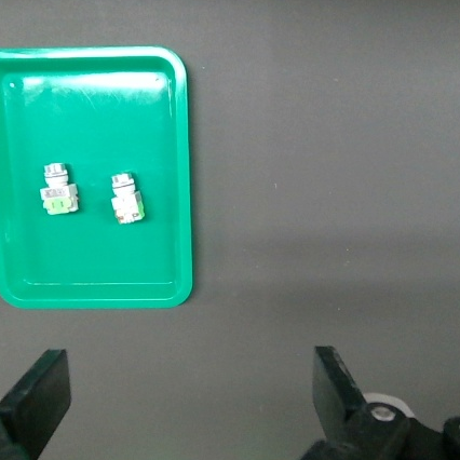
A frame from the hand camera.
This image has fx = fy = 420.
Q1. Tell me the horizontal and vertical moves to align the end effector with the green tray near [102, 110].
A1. Left 14.1 cm; up 16.6 cm

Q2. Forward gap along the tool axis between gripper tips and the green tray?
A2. 38.9 cm

